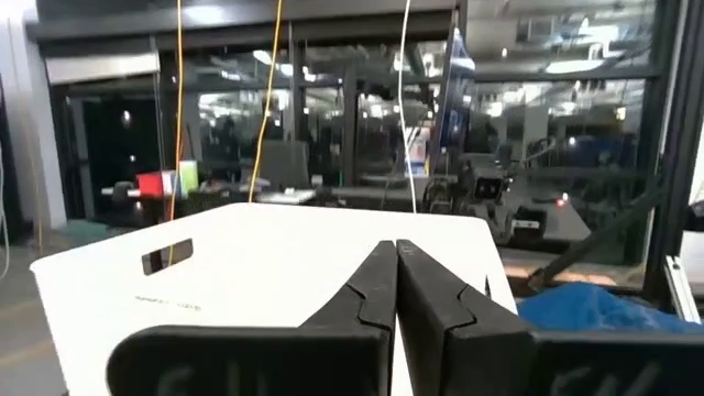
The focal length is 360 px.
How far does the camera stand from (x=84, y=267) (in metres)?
0.32

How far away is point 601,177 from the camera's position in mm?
3004

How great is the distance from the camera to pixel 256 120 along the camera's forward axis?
10.969ft

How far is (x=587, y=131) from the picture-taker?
9.780 feet

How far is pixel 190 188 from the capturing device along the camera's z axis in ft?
7.77

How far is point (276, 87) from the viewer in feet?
10.72

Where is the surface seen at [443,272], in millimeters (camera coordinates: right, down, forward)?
(21, 17, 84)

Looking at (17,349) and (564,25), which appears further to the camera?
(564,25)

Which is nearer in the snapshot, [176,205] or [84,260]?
[84,260]

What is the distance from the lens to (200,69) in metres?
3.38

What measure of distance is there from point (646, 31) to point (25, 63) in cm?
549.7

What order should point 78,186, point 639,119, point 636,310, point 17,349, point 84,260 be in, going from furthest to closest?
point 78,186
point 639,119
point 17,349
point 636,310
point 84,260

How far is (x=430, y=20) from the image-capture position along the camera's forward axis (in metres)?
2.95

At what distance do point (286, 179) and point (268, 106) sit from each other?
2.927 ft

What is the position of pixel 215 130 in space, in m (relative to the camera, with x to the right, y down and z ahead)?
(-1.356, -0.688, 3.433)

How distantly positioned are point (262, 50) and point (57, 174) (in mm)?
2542

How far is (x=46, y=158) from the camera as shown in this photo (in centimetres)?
357.0

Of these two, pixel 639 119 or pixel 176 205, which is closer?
pixel 176 205

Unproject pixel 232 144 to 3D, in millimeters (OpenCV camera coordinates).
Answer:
(-1178, -547, 3416)

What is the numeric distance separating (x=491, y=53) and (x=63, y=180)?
14.614 ft

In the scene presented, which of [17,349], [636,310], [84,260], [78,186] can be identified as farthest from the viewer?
[78,186]

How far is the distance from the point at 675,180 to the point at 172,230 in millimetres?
781

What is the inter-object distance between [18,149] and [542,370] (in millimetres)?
4633
